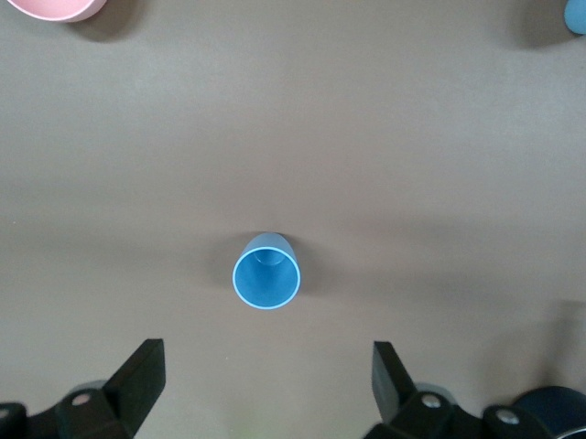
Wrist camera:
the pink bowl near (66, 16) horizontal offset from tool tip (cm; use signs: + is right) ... -24.5
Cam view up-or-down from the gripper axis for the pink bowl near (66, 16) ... up
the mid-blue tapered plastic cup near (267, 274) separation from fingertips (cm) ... 32.9
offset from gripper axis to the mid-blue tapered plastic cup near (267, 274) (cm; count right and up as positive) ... (-2.4, -5.3)
